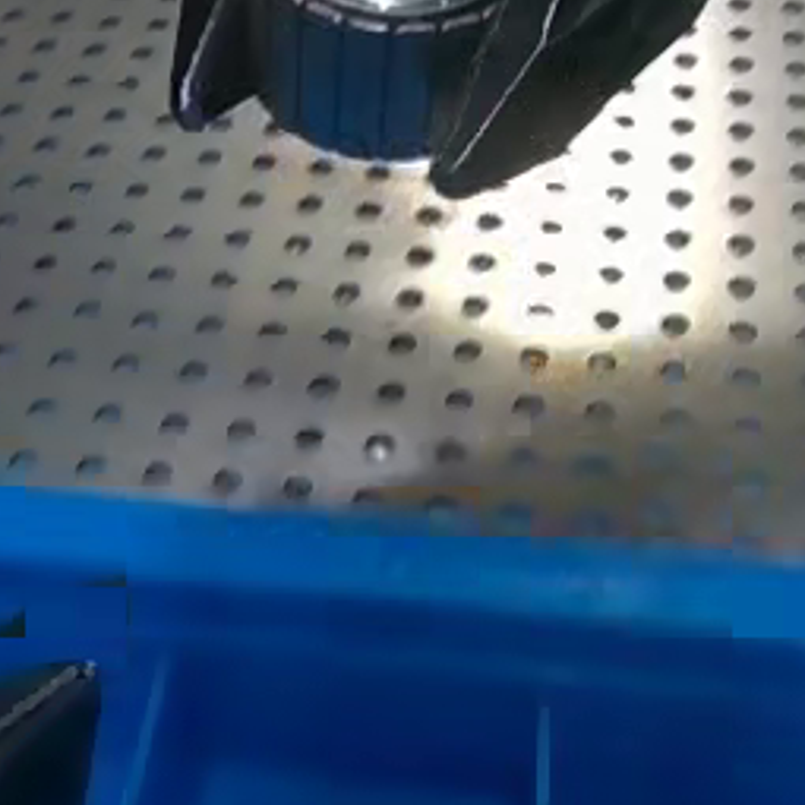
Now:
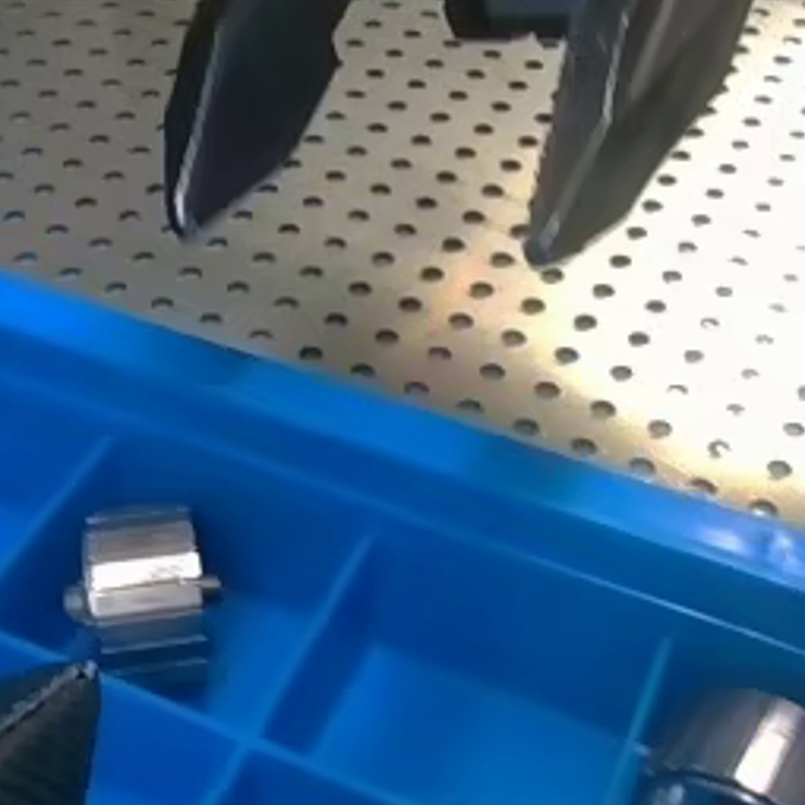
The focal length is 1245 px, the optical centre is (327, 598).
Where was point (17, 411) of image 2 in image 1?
[31, 645]
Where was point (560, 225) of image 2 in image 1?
moved
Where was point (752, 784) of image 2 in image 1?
out of view
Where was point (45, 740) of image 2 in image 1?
on the gripper
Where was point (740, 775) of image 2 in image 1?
out of view
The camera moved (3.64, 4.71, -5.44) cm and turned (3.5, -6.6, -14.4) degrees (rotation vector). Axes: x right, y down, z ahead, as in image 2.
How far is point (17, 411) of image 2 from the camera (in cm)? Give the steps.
In image 1: (31, 645)
Lens distortion: small
Corrected for the turn = (31, 645) rotated by (-3.5, 6.6, 14.4) degrees = (165, 663)
Disparity in y = 663 - 411 = 252 px
Pixels from centre = 663 - 598 = 65 px
Depth = (focal length · move down - pixels from centre · move ahead) / disparity = (1245 · 4.71 - 65 · (-5.44)) / 252 = (5863.95 - (-353.6)) / 252 = 6217.55 / 252 = 24.7 cm
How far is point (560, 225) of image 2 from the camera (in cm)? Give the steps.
In image 1: it moved, so can't triangulate
Estimated depth ≈ 15.3 cm
